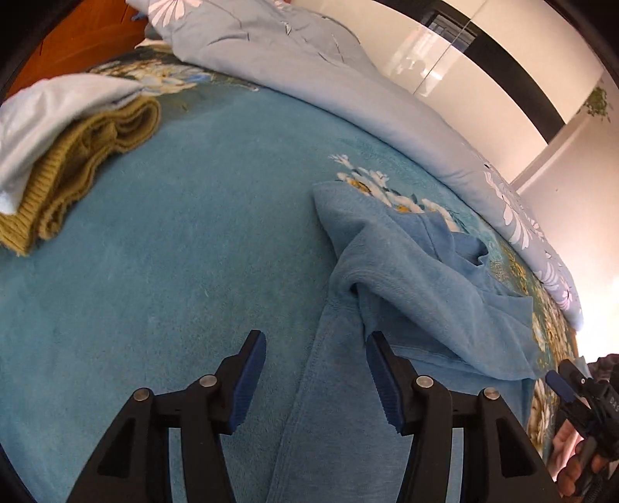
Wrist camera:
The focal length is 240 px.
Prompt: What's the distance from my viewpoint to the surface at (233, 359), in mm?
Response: 90 mm.

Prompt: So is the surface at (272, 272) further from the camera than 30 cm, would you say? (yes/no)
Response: No.

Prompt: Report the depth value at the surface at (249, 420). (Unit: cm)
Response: 10.2 cm.

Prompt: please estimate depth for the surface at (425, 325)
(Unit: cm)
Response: 12.7 cm.

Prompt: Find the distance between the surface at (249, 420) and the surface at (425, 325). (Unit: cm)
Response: 11.1 cm.

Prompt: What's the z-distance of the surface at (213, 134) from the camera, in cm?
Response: 20.7 cm.

